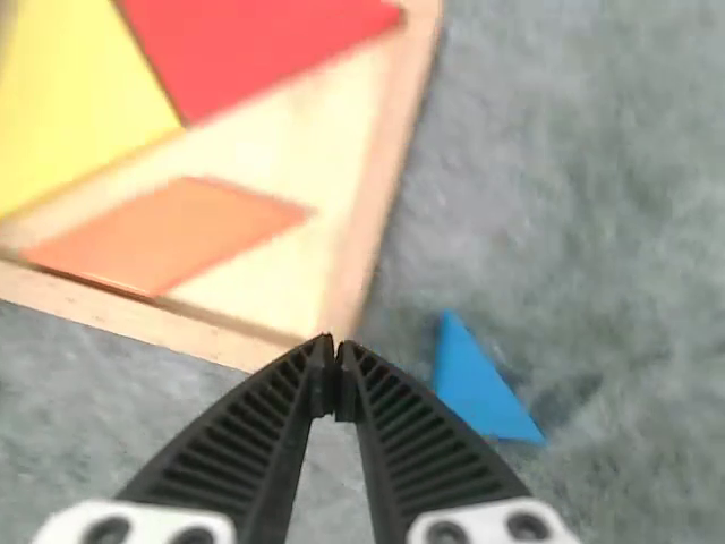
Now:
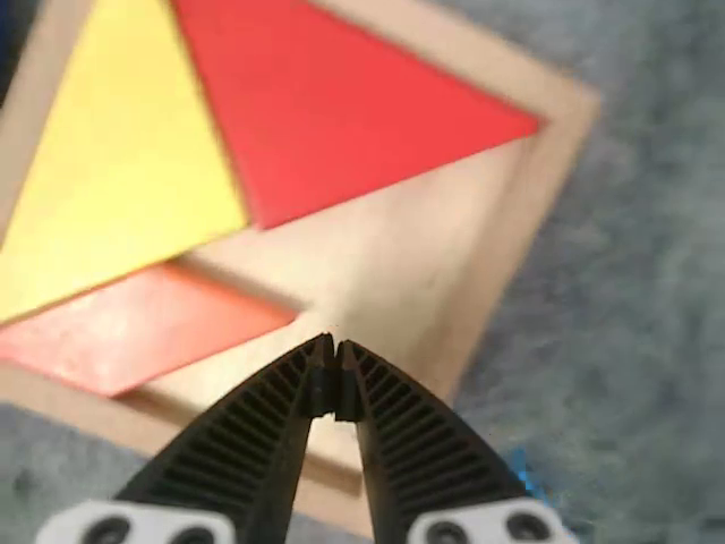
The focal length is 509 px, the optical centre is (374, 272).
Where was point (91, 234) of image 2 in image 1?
[46, 142]
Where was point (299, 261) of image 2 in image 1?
[226, 156]
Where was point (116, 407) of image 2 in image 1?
[74, 292]
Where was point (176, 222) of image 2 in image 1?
[116, 124]
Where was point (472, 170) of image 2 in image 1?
[361, 67]
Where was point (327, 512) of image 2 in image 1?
hidden
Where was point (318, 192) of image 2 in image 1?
[231, 86]
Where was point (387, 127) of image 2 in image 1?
[282, 30]
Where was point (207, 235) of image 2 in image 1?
[143, 132]
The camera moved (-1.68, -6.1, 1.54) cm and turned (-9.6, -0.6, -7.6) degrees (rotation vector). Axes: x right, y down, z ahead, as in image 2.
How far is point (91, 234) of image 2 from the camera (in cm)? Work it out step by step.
In image 1: (46, 142)
Lens distortion: small
Corrected for the turn = (46, 142) rotated by (9.6, 0.6, 7.6) degrees = (59, 2)
Disparity in y = 2 - 234 = -232 px
Pixels from centre = 2 - 272 = -270 px
Depth = (focal length * move down - pixels from centre * move ahead) / disparity = (509 * (-6.1) - (-270) * 1.54) / (-232) = (-3104.9 - (-415.8)) / (-232) = -2689.1 / (-232) = 11.6 cm
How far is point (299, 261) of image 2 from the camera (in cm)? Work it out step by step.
In image 1: (226, 156)
Lens distortion: small
Corrected for the turn = (226, 156) rotated by (9.6, 0.6, 7.6) degrees = (247, 43)
Disparity in y = 43 - 261 = -218 px
Pixels from centre = 43 - 272 = -229 px
Depth = (focal length * move down - pixels from centre * move ahead) / disparity = (509 * (-6.1) - (-229) * 1.54) / (-218) = (-3104.9 - (-352.66)) / (-218) = -2752.24 / (-218) = 12.6 cm
